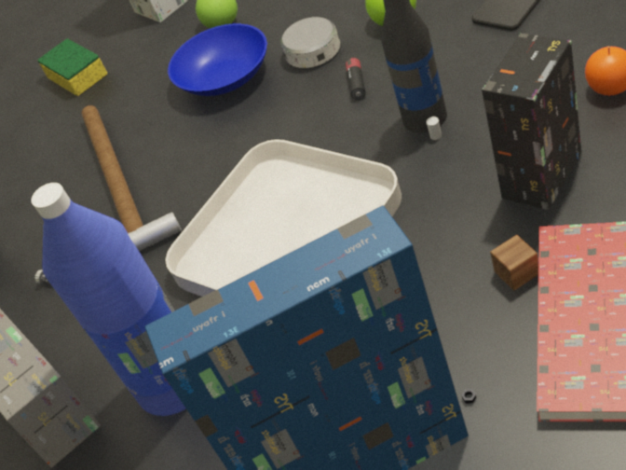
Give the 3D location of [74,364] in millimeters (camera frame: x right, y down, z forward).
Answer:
(-286, 155, 1168)

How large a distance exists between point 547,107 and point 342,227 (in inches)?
14.55

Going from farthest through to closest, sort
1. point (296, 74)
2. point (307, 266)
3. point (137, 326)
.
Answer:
point (296, 74)
point (137, 326)
point (307, 266)

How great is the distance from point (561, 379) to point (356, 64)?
1.974 ft

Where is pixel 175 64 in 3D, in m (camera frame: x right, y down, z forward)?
(-0.209, -0.258, 1.478)

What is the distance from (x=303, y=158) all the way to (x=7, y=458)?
52.3 cm

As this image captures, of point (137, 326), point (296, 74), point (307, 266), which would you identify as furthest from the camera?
point (296, 74)

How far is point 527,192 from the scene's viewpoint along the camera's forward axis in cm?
112.4

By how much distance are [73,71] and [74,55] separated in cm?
4.4

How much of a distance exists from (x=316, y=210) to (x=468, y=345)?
0.294 meters

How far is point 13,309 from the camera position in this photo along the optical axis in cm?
126.1

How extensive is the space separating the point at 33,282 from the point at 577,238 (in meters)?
0.699

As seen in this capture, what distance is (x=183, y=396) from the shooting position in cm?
76.0

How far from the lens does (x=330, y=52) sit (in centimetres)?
142.3

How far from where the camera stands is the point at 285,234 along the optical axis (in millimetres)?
1214

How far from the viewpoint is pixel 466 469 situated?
0.938 metres

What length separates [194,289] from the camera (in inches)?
46.56

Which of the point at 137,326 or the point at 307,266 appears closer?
the point at 307,266

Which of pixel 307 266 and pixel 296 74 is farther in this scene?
pixel 296 74

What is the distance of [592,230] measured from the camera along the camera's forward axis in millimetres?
1066

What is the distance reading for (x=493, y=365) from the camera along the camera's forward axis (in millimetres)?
1008

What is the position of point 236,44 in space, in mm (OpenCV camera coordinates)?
(-119, -294, 1501)
